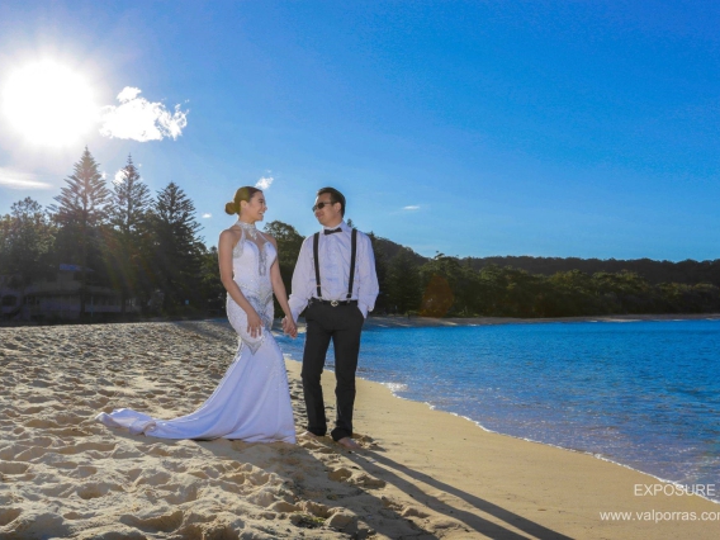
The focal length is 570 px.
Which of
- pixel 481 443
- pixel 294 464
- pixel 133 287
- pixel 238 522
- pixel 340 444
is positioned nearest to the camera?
pixel 238 522

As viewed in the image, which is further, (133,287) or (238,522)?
(133,287)

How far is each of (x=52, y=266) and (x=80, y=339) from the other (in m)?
34.8

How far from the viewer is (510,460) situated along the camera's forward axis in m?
4.61

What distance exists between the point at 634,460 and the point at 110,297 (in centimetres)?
5342

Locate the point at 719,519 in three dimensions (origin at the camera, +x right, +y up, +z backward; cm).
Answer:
(216, -150, -341)

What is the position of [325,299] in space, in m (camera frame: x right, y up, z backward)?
(-0.27, -0.23, -4.40)

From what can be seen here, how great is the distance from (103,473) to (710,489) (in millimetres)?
4096

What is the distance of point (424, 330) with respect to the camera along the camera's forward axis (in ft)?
167

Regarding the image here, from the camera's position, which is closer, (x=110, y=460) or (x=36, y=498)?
(x=36, y=498)

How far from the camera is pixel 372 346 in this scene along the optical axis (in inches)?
962

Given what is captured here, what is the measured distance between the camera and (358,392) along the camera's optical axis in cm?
919

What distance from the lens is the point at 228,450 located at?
3821 mm

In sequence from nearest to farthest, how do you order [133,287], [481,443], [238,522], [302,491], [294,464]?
[238,522] < [302,491] < [294,464] < [481,443] < [133,287]

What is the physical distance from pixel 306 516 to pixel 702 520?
2390 millimetres

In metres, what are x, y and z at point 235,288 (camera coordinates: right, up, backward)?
(-0.93, -0.14, -4.28)

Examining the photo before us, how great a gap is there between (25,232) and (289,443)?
4709 centimetres

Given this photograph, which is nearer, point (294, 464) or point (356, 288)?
point (294, 464)

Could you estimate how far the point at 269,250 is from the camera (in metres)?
4.50

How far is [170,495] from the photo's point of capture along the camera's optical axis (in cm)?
283

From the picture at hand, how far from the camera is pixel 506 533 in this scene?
2733mm

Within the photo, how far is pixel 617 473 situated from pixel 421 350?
1778 cm

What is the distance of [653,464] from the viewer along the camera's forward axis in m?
4.89
